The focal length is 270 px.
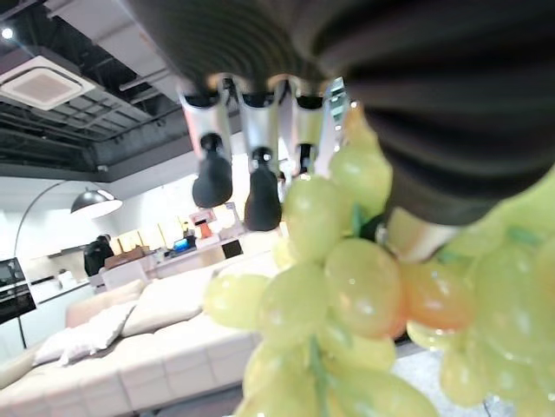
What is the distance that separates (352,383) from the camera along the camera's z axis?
0.097m

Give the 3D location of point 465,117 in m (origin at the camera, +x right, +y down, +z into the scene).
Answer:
(0.033, -0.019, 0.048)

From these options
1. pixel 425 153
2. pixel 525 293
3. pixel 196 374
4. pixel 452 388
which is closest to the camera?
pixel 425 153

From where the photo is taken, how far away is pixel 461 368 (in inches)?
4.24

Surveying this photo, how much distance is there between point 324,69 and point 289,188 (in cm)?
4.8

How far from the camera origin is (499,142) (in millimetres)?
48

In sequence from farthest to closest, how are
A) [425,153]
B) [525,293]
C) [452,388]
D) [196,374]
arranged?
[196,374] → [452,388] → [525,293] → [425,153]

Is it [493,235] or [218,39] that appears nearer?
[218,39]

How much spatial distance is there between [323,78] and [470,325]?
3.95 inches

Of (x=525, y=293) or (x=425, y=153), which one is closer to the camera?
(x=425, y=153)

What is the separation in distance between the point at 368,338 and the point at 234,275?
0.056 meters

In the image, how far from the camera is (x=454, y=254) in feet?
0.318

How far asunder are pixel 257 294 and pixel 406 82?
3.29 inches

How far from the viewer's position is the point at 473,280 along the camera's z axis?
0.095 meters

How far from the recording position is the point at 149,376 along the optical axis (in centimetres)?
148.0

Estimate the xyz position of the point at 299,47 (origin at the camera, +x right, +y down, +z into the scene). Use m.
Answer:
(0.004, -0.041, 0.063)

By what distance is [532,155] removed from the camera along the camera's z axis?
4.6 centimetres

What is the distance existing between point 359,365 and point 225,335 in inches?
60.16

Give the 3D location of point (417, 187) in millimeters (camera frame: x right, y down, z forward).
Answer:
(31, -8, 62)

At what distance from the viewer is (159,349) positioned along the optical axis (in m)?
1.528

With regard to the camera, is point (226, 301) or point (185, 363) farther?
point (185, 363)

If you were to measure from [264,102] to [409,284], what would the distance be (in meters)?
0.087

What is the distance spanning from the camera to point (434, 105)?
0.164 ft
